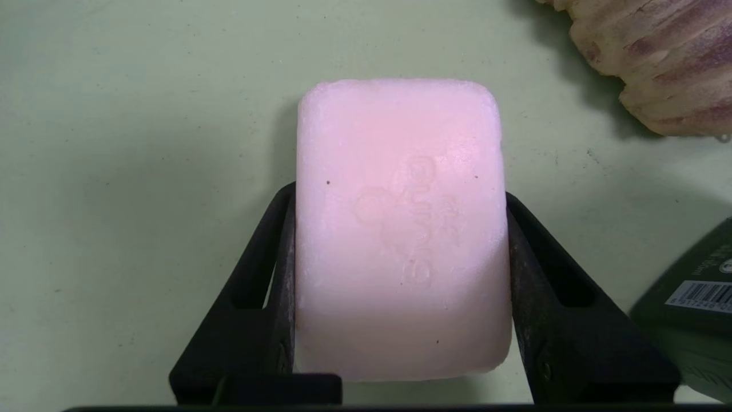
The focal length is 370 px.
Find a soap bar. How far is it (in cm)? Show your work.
Location: (402, 292)
Edges: (403, 79), (403, 380)
Size in the image = 380 - 79 = 301 px
True size: about 8.9 cm
Depth = focal length * true size / size in the image = 370 * 8.9 / 301 = 10.9 cm
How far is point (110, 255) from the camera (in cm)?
12.3
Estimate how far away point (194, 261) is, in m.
0.124
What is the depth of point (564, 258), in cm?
9.4
